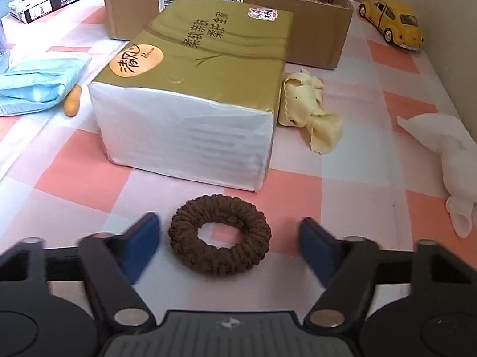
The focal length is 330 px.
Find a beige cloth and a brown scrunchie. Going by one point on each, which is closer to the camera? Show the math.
Beige cloth: pixel (302, 89), depth ≈ 21.1 cm
Brown scrunchie: pixel (203, 258), depth ≈ 14.2 cm
Depths: 14.2 < 21.1
Answer: brown scrunchie
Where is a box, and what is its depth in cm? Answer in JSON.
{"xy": [186, 103], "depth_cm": 15.1}
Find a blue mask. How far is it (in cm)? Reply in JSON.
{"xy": [35, 85], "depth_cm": 20.5}
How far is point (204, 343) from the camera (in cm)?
5.0
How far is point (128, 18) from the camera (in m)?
0.286
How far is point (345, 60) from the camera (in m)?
0.304
